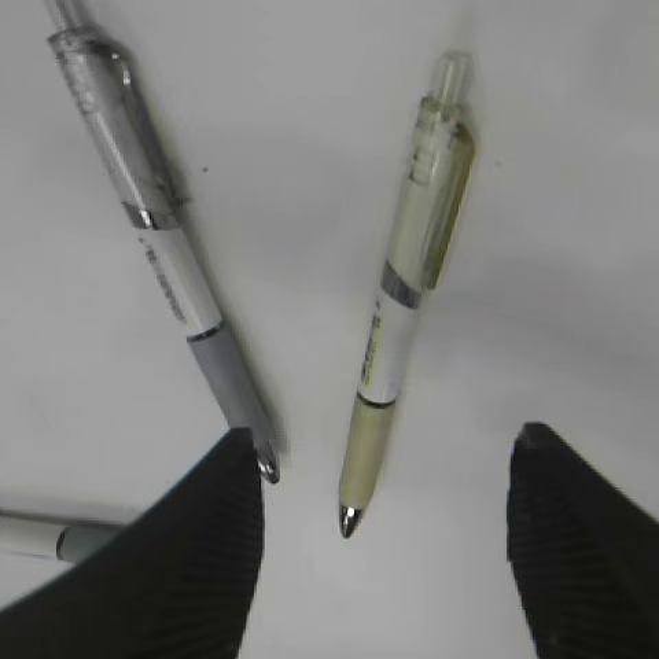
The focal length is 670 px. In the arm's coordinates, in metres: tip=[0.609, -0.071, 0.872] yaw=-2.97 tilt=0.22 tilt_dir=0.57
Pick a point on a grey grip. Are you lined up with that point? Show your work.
Grey grip: at (221, 360)
Spot straight below the gripper: (426, 281)
Offset right in the picture ≈ -0.059 m
Offset up in the picture ≈ -0.029 m
Picture right, in the arm's axes = (cos(yaw), sin(yaw)) = (cos(-2.97), sin(-2.97)) = (-0.985, -0.171)
Picture up, in the arm's axes = (-sin(yaw), cos(yaw)) = (0.171, -0.985)
Move = offset right * picture right + offset up * picture up = -0.059 * (-0.985, -0.171) + (-0.029) * (0.171, -0.985) = (0.053, 0.039) m
New position = tip + move = (0.609, -0.071) + (0.053, 0.039) = (0.662, -0.032) m
Distance to move = sqrt(0.053^2 + 0.039^2) = 0.066 m
Lined up (within 0.02 m)? 0.066 >= 0.02, so no
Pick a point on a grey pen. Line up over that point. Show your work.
Grey pen: at (96, 65)
Spot straight below the gripper: (426, 281)
Offset right in the picture ≈ -0.085 m
Offset up in the picture ≈ 0.050 m
Picture right, in the arm's axes = (cos(yaw), sin(yaw)) = (cos(-2.97), sin(-2.97)) = (-0.985, -0.171)
Picture up, in the arm's axes = (-sin(yaw), cos(yaw)) = (0.171, -0.985)
Move = offset right * picture right + offset up * picture up = -0.085 * (-0.985, -0.171) + 0.050 * (0.171, -0.985) = (0.092, -0.035) m
New position = tip + move = (0.609, -0.071) + (0.092, -0.035) = (0.701, -0.106) m
Distance to move = sqrt(0.092^2 + (-0.035)^2) = 0.098 m
Lined up before the move (within 0.02 m)? 0.098 >= 0.02, so no
